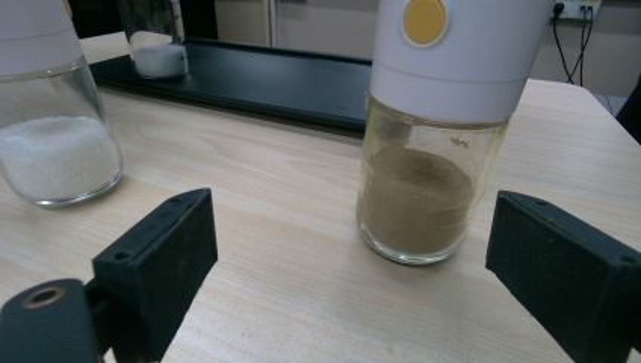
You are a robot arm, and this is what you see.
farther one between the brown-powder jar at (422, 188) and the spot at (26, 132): the spot at (26, 132)
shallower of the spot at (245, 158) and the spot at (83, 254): the spot at (83, 254)
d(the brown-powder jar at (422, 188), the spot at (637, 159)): 26.1 centimeters
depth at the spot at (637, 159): 27.3 centimeters
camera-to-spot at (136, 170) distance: 23.6 centimeters
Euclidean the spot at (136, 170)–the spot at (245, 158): 7.8 centimeters
